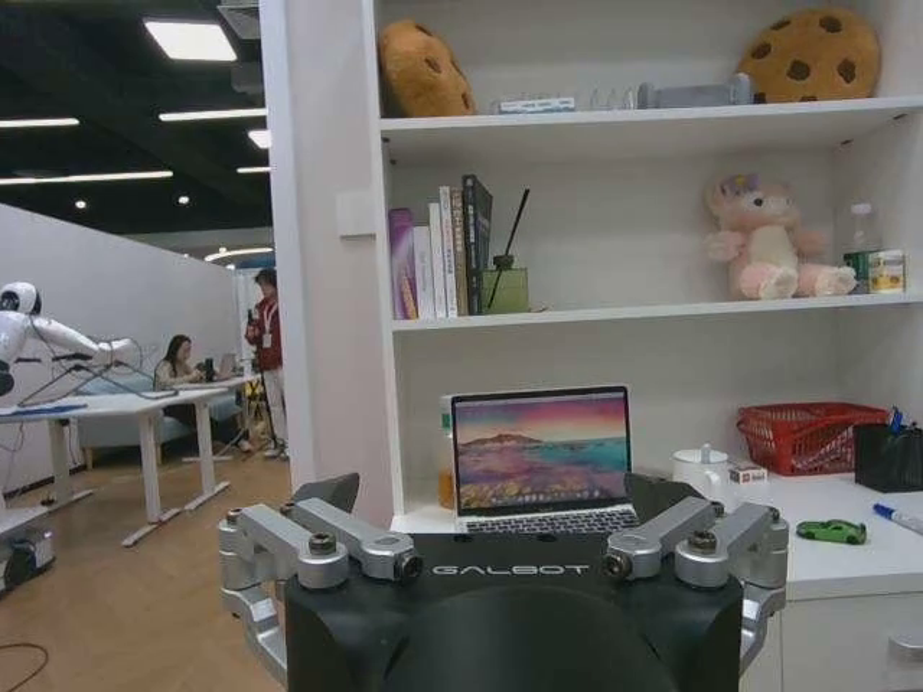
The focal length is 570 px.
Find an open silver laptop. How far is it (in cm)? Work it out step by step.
Position in the image: (542, 459)
Endpoints: (455, 468), (631, 458)
Size in pixels = sqrt((631 - 455)**2 + (468 - 458)**2) = 176 px
Actual size ~ 29.9 cm
Distance from the camera = focal length * actual size / size in pixels = 570 * 29.9 / 176 = 96.8 cm
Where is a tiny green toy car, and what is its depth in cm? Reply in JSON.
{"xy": [832, 531], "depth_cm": 78.8}
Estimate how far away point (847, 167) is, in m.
1.197
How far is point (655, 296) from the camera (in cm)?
124.7
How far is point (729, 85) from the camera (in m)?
1.029
